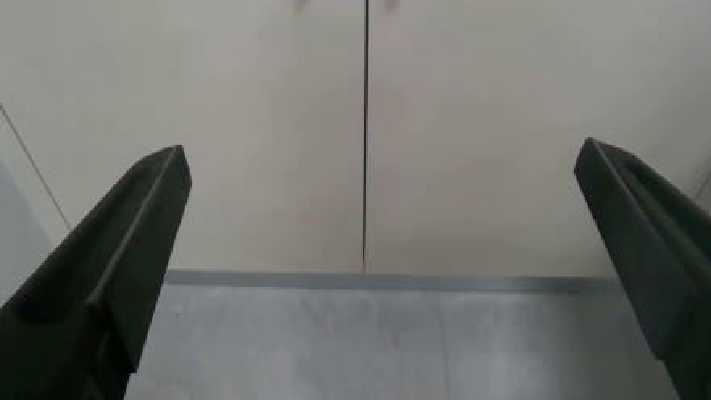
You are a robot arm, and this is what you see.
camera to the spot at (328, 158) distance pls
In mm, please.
593 mm.
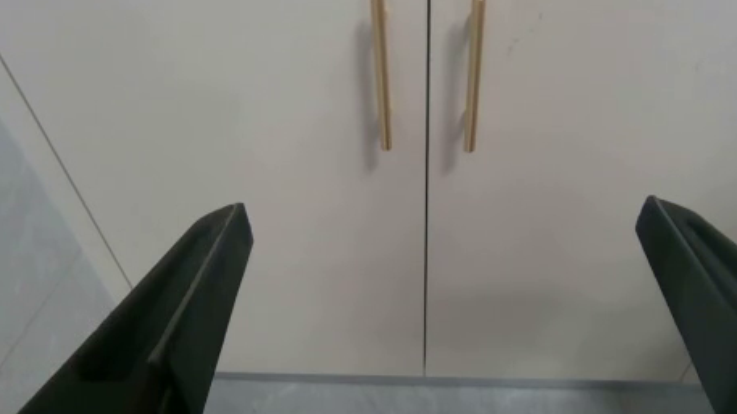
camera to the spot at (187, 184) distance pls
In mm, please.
579 mm.
